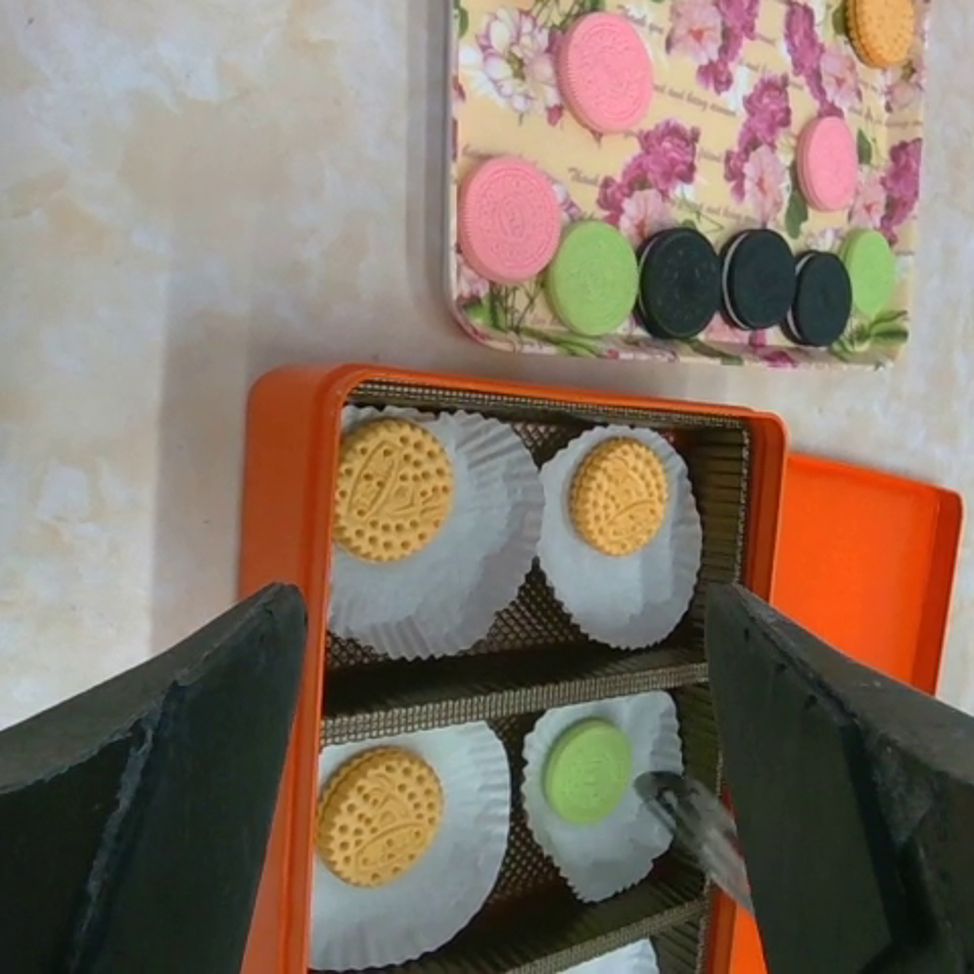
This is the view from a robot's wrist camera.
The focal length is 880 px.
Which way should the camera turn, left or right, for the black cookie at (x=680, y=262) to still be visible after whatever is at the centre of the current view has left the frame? Right
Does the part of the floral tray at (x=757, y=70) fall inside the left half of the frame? No
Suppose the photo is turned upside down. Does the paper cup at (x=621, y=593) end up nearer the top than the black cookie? Yes
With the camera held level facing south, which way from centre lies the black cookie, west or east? West
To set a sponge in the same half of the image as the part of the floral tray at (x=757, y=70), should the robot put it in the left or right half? Right
